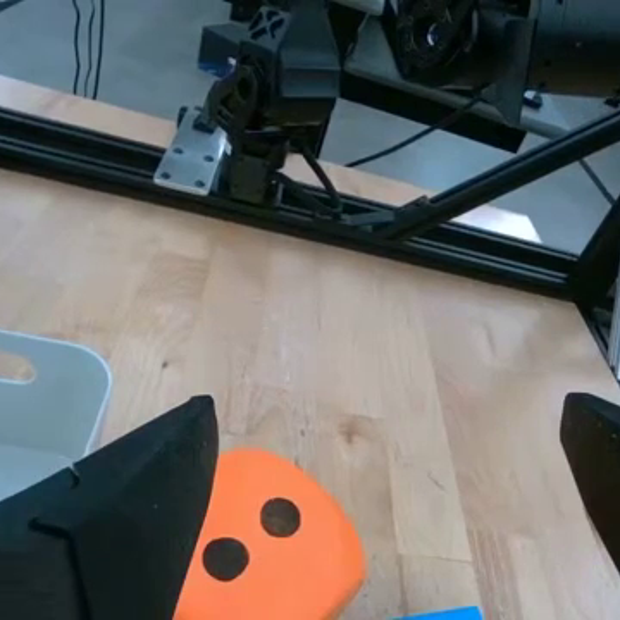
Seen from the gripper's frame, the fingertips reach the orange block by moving 0.032m to the left, 0.105m down and 0.072m forward.
